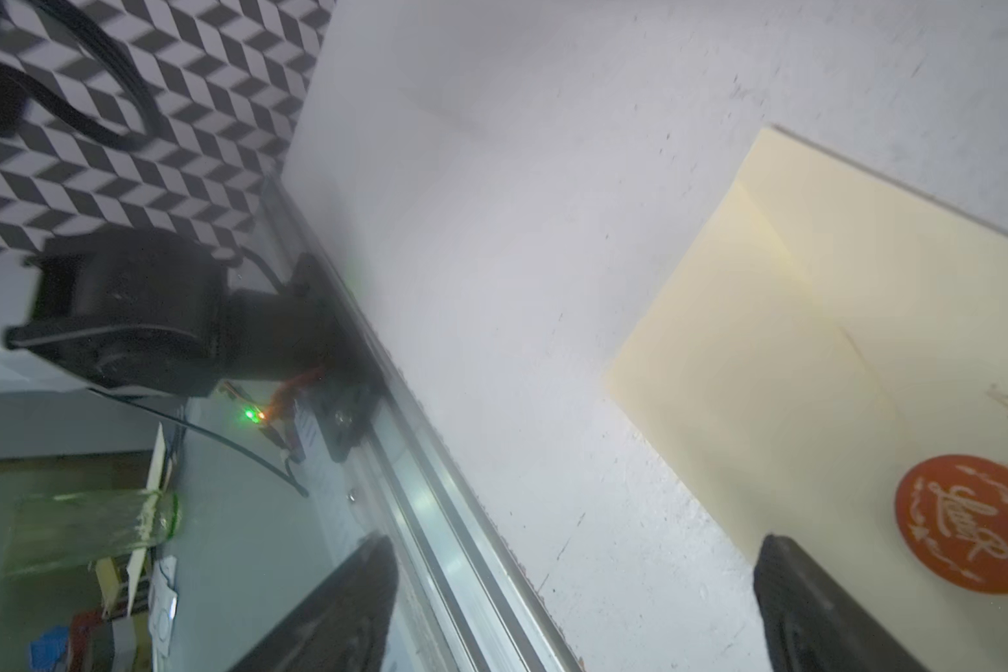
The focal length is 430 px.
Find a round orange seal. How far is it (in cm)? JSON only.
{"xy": [977, 526], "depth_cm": 10.5}
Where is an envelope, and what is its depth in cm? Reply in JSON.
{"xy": [856, 337], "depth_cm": 12.5}
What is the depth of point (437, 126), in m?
0.288
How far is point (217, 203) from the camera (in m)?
0.523
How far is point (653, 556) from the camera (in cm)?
15.5
